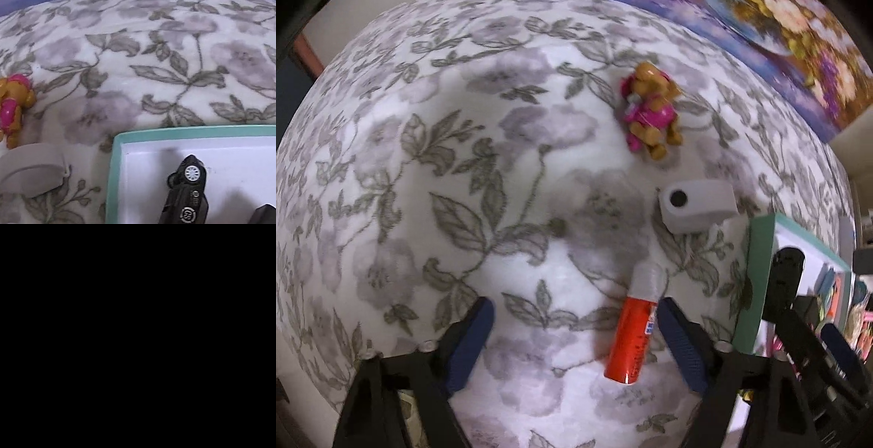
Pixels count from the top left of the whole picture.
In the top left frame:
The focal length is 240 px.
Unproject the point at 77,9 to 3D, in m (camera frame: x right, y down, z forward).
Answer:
(-0.095, -0.165, 0.336)

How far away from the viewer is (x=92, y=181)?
183 mm

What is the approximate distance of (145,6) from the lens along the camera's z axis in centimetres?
31.1

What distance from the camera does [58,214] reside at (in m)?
0.17

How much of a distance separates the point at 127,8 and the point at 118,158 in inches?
9.33

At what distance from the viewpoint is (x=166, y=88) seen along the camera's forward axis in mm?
219

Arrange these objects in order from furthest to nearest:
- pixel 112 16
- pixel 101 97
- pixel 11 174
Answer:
pixel 112 16 → pixel 101 97 → pixel 11 174

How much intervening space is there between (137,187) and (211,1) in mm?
283

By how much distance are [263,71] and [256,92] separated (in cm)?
3.5

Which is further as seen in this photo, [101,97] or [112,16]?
[112,16]

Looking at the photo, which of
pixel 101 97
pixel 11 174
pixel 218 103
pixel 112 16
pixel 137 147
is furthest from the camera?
pixel 112 16

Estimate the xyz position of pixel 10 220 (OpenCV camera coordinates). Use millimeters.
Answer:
(-119, 89, 173)

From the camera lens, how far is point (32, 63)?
0.27m

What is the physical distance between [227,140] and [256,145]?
1.17 inches

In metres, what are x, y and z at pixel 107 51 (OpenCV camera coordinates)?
(-0.034, -0.070, 0.261)

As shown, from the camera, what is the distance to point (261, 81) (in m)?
0.22

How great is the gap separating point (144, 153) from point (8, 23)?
0.37 m

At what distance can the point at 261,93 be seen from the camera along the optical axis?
0.21 meters

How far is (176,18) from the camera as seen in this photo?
0.28 metres

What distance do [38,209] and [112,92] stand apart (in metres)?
0.13

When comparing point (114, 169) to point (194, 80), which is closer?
point (114, 169)

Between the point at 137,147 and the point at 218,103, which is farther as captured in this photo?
the point at 218,103

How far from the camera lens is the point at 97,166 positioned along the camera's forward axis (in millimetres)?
190
